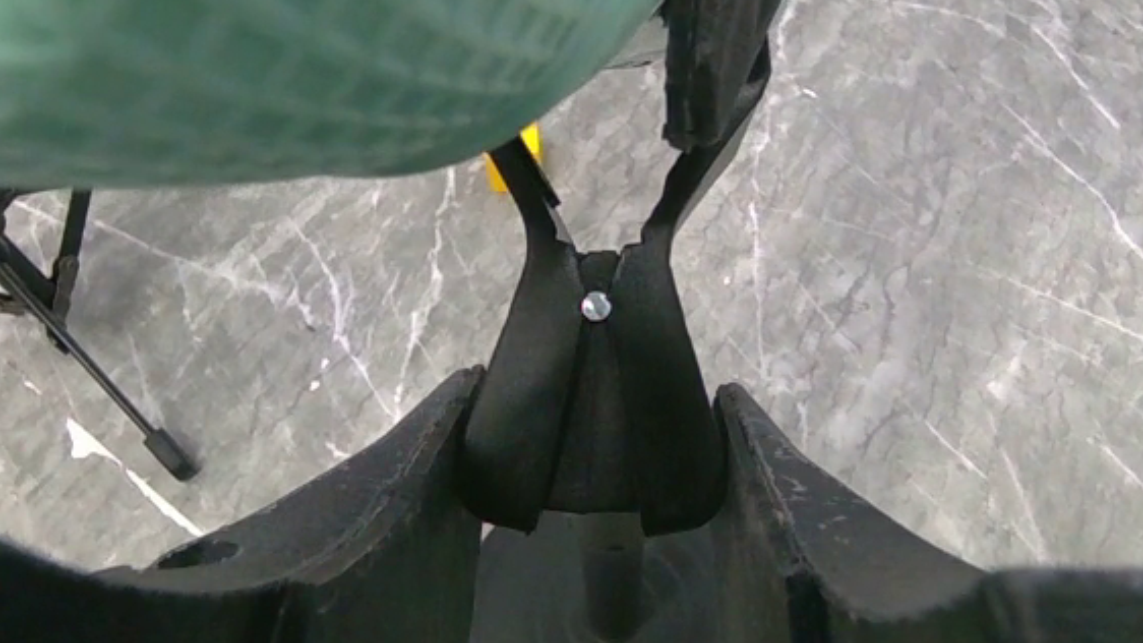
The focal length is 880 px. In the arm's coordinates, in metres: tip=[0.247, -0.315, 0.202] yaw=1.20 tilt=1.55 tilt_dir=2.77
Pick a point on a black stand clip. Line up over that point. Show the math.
Black stand clip: at (592, 332)
Spot straight below the gripper: (606, 397)
Error right in the picture ≈ 0.000 m
Error up in the picture ≈ -0.009 m, ignoring height (the point only appears above the landing spot because of the viewpoint)
Picture right, in the arm's axes = (cos(yaw), sin(yaw)) = (cos(1.20), sin(1.20)) = (0.362, 0.932)
Picture up, in the arm's axes = (-sin(yaw), cos(yaw)) = (-0.932, 0.362)
Move = error right × picture right + error up × picture up = 0.000 × (0.362, 0.932) + (-0.009) × (-0.932, 0.362) = (0.008, -0.003) m
Target = tip + move = (0.247, -0.315) + (0.008, -0.003) = (0.255, -0.318) m
Distance to move = √(0.008² + (-0.003)²) = 0.009 m
Lined up before the move (within 0.02 m)? 0.009 < 0.02, so yes
